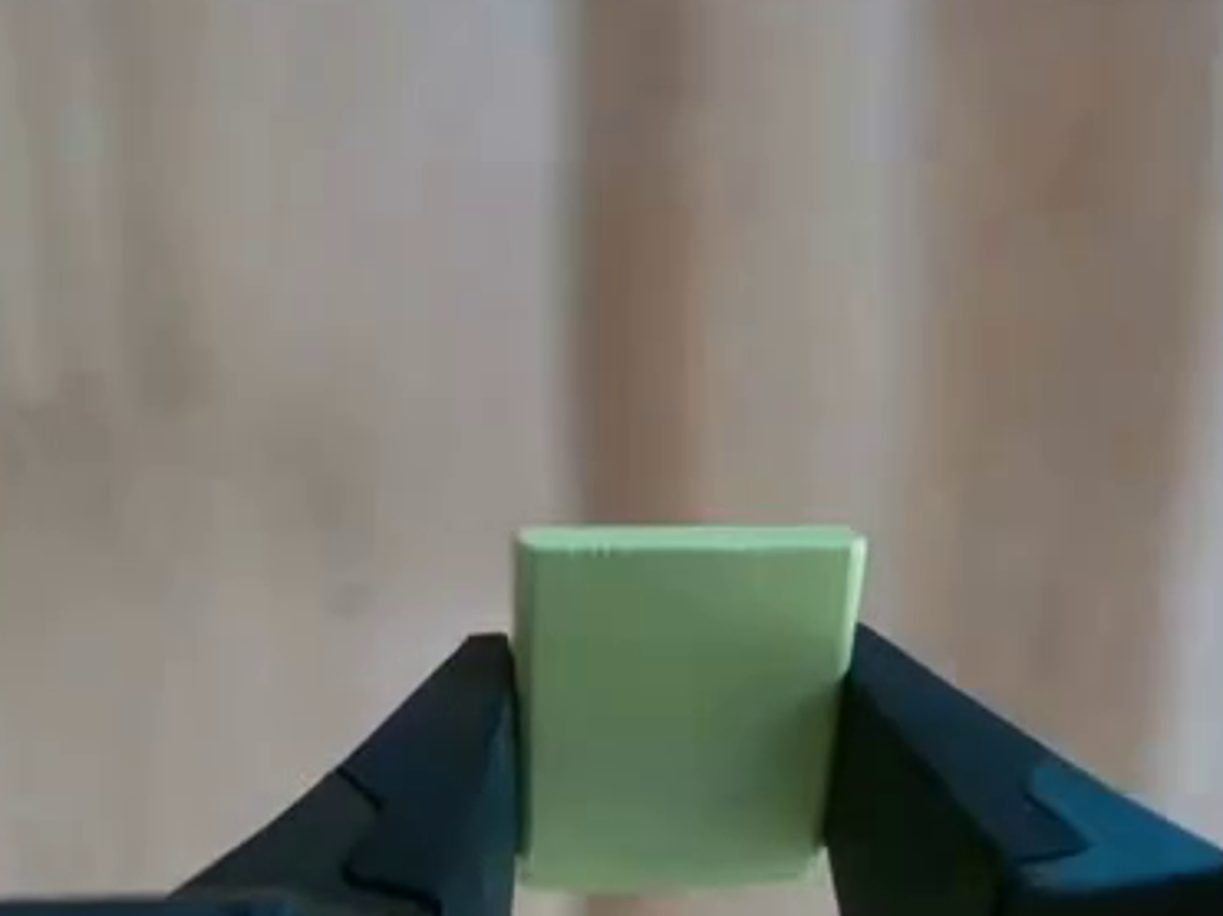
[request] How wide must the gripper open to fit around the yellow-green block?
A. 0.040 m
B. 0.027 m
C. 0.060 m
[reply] B
